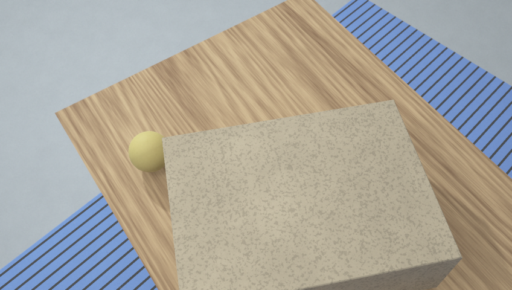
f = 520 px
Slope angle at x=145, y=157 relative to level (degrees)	50
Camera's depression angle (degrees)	57
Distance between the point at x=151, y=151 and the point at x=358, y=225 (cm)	20
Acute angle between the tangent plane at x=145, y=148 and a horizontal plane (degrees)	24
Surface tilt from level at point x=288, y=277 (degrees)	0
